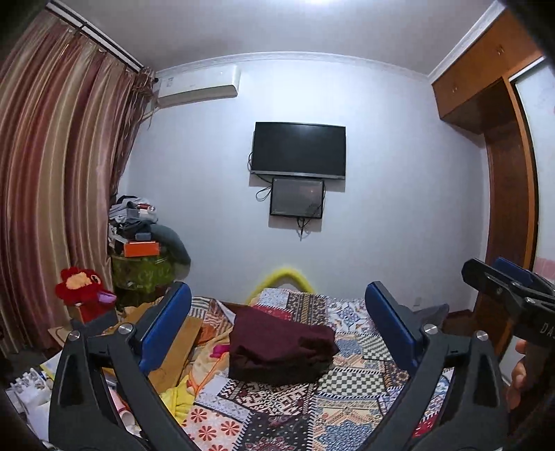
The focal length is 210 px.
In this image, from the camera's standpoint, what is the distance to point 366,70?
153.1 centimetres

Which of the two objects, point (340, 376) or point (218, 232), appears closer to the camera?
point (340, 376)

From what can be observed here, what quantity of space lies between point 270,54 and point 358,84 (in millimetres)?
888

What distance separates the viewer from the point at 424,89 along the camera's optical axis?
1480 mm

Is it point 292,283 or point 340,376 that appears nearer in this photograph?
point 340,376

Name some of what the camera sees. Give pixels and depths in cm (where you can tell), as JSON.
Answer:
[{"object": "TV", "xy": [298, 149], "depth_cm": 157.7}, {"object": "patchwork bedspread", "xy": [350, 392], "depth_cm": 41.0}, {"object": "red plush toy", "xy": [80, 288]}, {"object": "wardrobe", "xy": [503, 173]}, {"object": "dark maroon garment", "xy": [281, 347], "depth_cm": 44.6}, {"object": "cluttered stand", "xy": [142, 243], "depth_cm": 128.5}]

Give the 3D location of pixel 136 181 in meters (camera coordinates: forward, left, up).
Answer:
(1.776, 1.432, 0.425)

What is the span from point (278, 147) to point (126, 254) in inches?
54.92

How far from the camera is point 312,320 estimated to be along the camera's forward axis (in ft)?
2.63

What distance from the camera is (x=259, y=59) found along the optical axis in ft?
5.27

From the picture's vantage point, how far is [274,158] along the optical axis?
62.79 inches

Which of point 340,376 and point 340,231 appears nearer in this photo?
point 340,376

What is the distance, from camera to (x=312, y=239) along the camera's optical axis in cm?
165.9

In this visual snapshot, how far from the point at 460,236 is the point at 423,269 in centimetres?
55.8

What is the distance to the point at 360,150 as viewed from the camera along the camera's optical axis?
1.59 meters

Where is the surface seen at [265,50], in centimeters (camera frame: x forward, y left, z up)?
(155.6, 12.3, 167.5)

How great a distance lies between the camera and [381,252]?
5.297 ft

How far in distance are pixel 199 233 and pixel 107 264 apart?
2.824ft
